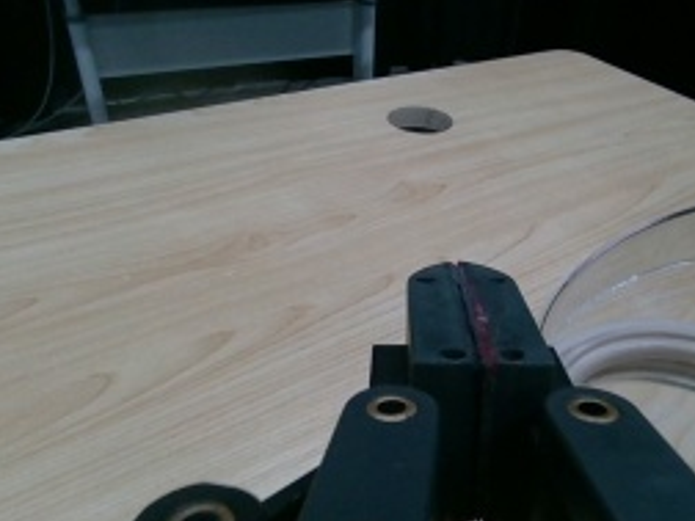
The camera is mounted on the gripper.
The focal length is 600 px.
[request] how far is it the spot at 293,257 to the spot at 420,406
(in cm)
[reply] 24.0 centimetres.
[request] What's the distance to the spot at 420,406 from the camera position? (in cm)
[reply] 7.1 centimetres.
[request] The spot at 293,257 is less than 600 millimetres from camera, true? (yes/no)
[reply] Yes.
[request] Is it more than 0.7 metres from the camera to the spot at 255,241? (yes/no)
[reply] No.
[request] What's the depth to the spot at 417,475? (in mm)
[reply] 59 millimetres.
